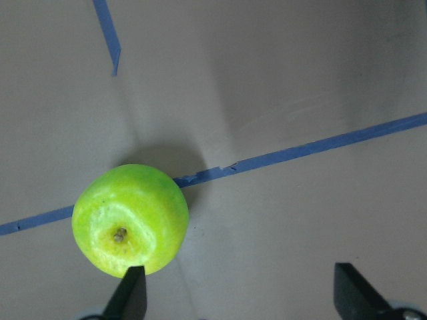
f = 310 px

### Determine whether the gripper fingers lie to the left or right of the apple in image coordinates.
right

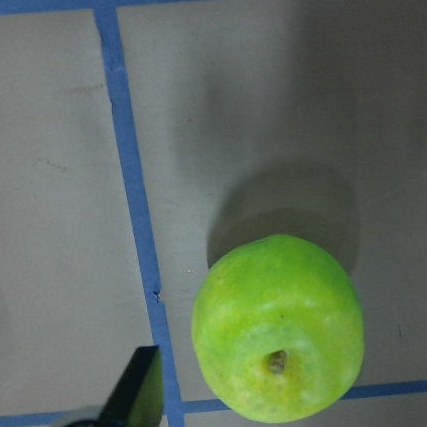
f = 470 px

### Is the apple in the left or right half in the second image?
right

